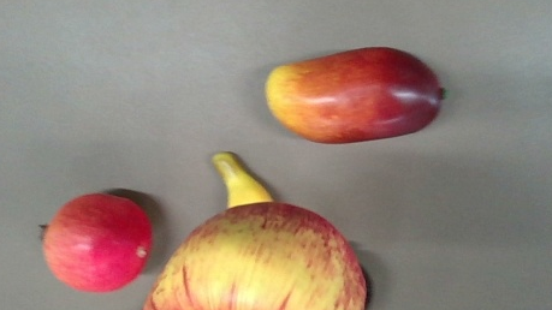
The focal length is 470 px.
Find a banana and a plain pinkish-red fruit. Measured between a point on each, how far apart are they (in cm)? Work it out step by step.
Banana: pixel (239, 182), depth ≈ 36.3 cm
Plain pinkish-red fruit: pixel (98, 242), depth ≈ 33.6 cm
Gap across the image ≈ 10.9 cm
Depth gap = 36.3 − 33.6 = 2.7 cm
Straight-line distance = √(gap across the image² + depth gap²) = √(10.9² + 2.7²) = 11.2 cm
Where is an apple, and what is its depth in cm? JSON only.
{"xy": [253, 287], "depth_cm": 12.2}
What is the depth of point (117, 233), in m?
0.34
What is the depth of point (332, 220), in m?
0.38
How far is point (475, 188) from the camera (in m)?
0.37
